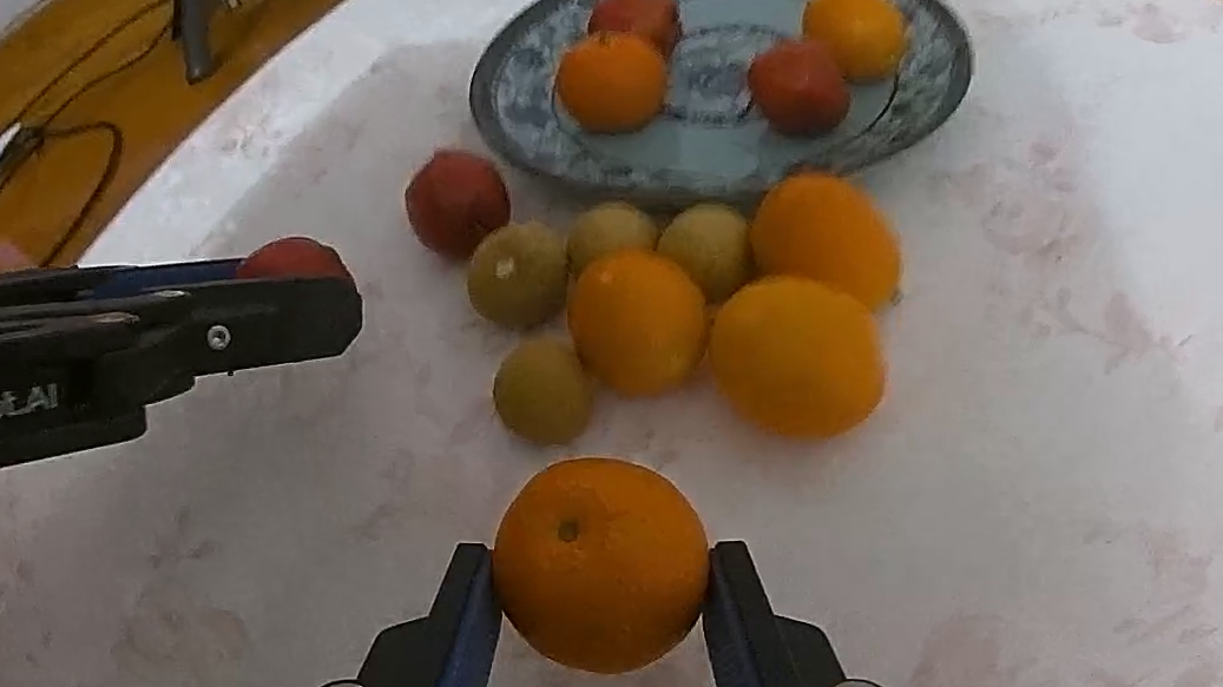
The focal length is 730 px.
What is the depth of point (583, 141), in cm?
23.2
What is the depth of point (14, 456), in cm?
8.0
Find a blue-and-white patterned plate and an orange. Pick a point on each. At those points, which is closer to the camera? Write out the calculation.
Blue-and-white patterned plate: at (711, 146), depth ≈ 21.8 cm
Orange: at (600, 550), depth ≈ 10.4 cm
Comparison: 10.4 < 21.8
Closer: orange
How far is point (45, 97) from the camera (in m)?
0.493
